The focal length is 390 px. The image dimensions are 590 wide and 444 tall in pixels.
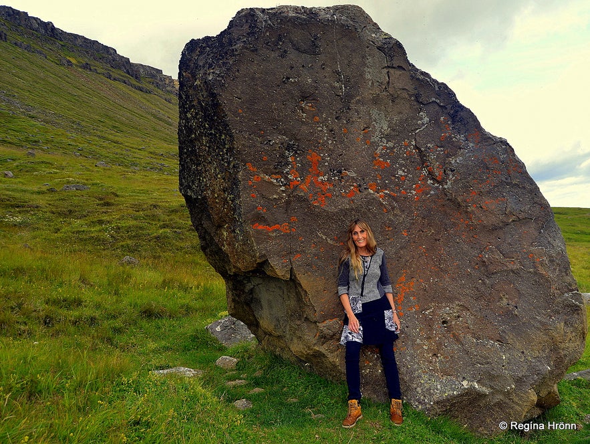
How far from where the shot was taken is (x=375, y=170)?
6.49m

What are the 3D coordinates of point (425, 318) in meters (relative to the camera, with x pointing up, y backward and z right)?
(-1.53, -6.21, 2.07)

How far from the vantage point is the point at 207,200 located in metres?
6.47

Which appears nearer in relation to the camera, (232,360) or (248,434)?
(248,434)

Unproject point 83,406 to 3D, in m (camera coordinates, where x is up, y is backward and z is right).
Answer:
(-1.99, -4.23, -2.27)

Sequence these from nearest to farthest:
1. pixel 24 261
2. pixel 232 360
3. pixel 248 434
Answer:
1. pixel 248 434
2. pixel 232 360
3. pixel 24 261

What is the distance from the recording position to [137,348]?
819 centimetres

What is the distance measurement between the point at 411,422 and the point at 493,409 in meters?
1.57

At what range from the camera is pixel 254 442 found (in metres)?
4.72

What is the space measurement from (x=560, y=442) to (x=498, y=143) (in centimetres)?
493

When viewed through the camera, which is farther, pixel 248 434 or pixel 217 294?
pixel 217 294

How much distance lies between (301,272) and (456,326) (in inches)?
104

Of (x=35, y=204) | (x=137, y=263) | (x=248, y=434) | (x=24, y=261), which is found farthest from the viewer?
(x=35, y=204)

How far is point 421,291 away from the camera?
635cm

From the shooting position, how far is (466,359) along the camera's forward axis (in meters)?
6.02

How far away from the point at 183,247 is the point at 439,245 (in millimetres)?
14089

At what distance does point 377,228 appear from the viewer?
6.40m

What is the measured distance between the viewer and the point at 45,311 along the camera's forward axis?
8422 mm

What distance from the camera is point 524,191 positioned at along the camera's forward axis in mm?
6988

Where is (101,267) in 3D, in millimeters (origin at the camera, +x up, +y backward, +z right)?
(-1438, -12336, -6066)

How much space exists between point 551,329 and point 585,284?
21.4 m

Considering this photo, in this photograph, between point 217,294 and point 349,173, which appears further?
point 217,294

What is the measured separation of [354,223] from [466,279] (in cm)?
223
